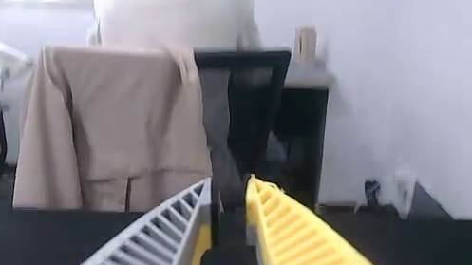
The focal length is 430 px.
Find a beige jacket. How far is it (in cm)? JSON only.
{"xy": [114, 138], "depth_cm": 78.5}
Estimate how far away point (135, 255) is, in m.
0.09
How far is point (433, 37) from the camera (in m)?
1.53
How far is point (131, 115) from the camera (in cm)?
77.9
